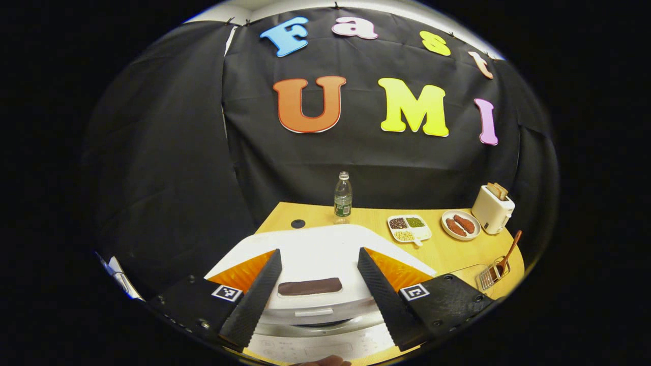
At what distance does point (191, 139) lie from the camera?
18.55 inches

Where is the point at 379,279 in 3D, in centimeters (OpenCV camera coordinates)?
(3.9, 7.7, 9.4)

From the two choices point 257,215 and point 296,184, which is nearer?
point 296,184

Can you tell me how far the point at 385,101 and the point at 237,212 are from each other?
35.85 inches

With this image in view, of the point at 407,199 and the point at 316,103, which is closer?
the point at 316,103

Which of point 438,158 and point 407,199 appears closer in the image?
point 438,158

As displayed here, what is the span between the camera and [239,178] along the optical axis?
73.0 centimetres

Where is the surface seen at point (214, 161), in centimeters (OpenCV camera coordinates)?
(-48.7, -12.1, 59.5)

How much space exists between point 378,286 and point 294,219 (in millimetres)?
551

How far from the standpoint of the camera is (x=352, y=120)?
0.60 m

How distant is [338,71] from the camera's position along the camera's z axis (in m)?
0.51

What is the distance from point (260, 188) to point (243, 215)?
0.20m

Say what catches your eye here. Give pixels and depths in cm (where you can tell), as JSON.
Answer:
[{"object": "wire chopstick holder", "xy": [492, 275]}, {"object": "plate", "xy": [461, 224]}, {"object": "white rice cooker", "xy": [325, 254]}, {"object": "divided dish", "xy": [409, 227], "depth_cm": 49.4}, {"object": "water bottle", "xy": [343, 197]}, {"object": "white toaster", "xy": [492, 207]}]

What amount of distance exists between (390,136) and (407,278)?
2.103ft

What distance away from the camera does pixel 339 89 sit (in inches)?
21.65

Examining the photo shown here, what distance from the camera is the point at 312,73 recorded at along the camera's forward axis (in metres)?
0.53

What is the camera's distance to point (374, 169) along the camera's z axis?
674 millimetres

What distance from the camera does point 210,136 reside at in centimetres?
55.2
